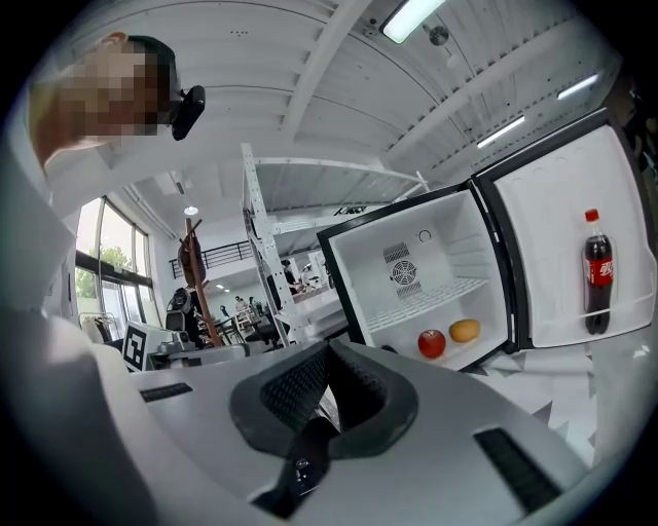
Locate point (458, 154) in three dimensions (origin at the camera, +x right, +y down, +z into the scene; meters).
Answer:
(3.096, -2.637, 2.657)

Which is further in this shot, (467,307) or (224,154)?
(224,154)

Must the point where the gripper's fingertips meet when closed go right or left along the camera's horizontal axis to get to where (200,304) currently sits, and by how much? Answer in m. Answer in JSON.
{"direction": "left", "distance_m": 0.643}

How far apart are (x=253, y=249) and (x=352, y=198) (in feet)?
3.718

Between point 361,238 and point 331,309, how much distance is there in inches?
16.20

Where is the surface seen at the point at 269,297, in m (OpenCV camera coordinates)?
(-0.461, 0.261, 1.136)

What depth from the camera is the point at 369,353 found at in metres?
0.086

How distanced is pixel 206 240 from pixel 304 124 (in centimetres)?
571.6

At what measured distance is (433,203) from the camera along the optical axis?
0.306 metres

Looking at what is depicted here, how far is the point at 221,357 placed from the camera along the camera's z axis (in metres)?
0.150

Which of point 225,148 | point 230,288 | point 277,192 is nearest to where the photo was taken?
point 277,192

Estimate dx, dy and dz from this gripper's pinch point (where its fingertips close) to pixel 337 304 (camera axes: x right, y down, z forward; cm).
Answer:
(4.4, 14.0, 60.7)

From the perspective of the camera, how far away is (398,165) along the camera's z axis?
2.890 m

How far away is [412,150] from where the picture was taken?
7.986ft

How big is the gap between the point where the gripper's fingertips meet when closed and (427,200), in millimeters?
360

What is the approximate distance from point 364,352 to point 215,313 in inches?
247.49

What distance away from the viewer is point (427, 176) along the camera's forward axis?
3512 millimetres

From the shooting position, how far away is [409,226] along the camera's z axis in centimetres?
47.6

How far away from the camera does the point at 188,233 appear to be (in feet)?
2.206

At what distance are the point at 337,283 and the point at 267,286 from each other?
0.970m

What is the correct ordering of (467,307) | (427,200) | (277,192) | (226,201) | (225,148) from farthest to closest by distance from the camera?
(226,201) > (225,148) > (277,192) > (467,307) > (427,200)

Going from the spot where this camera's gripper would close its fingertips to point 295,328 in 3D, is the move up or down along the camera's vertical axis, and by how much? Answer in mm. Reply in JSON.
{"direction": "down", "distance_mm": 216}

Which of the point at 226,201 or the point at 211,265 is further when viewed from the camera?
the point at 211,265

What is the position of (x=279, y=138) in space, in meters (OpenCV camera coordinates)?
(-0.576, -1.425, 1.439)

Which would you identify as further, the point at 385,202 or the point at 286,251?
the point at 385,202

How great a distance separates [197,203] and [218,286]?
9.526ft

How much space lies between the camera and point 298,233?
785 mm
